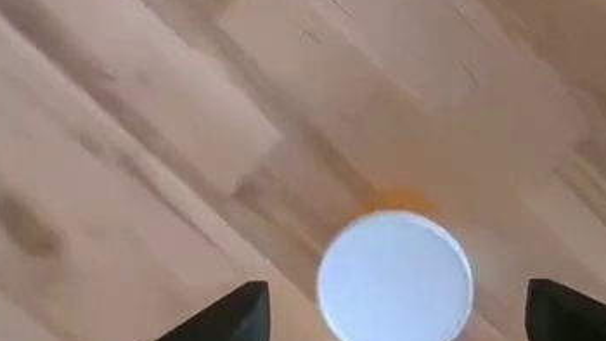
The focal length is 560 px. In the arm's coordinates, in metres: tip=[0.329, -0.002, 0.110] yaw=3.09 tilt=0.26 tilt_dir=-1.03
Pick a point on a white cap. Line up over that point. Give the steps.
White cap: at (393, 269)
Going straight down, the gripper lands at: (415, 251)
Gap right in the picture ≈ -0.006 m
Gap up in the picture ≈ -0.004 m
Picture right, in the arm's axes = (cos(yaw), sin(yaw)) = (cos(3.09), sin(3.09)) = (-0.999, 0.052)
Picture up, in the arm's axes = (-sin(yaw), cos(yaw)) = (-0.052, -0.999)
Move = gap right × picture right + gap up × picture up = -0.006 × (-0.999, 0.052) + (-0.004) × (-0.052, -0.999) = (0.006, 0.004) m
New position = tip + move = (0.329, -0.002) + (0.006, 0.004) = (0.335, 0.002) m
Length of the move = √(0.006² + 0.004²) = 0.007 m
Lined up to begin with (within 0.02 m)? 0.007 < 0.02, so yes
